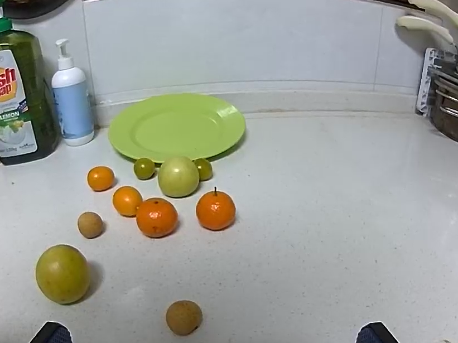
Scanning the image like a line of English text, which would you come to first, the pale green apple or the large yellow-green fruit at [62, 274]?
the large yellow-green fruit
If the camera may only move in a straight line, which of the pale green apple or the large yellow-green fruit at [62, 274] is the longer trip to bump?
the pale green apple
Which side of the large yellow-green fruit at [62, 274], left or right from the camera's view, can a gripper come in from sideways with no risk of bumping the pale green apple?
left
